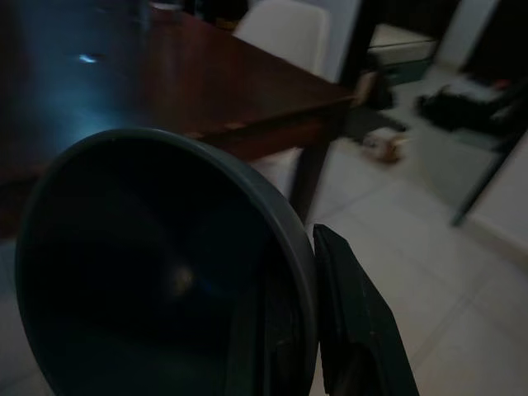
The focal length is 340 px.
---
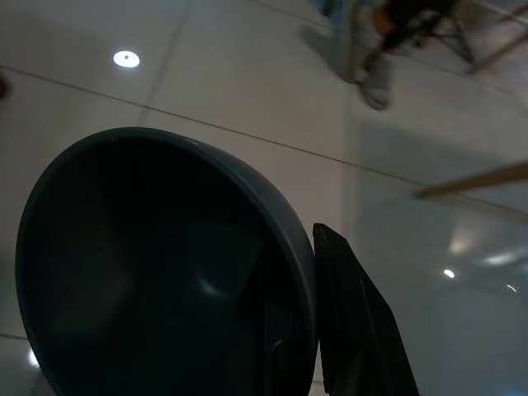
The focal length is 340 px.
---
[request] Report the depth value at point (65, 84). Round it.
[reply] roughly 84 cm
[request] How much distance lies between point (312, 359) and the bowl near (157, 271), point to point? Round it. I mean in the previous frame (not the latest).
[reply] roughly 9 cm
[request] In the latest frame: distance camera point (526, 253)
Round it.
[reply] roughly 94 cm
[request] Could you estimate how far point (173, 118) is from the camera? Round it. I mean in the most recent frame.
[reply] roughly 87 cm
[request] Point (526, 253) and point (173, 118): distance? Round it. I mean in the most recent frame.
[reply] roughly 104 cm
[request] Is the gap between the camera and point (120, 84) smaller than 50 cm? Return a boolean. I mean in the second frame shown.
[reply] false
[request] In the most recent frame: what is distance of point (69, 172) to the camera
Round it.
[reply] roughly 9 cm
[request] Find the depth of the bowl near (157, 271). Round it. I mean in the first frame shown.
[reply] roughly 14 cm
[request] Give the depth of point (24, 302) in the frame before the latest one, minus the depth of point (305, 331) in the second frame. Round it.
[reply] 4 cm
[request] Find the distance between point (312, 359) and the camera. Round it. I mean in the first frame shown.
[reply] roughly 7 cm
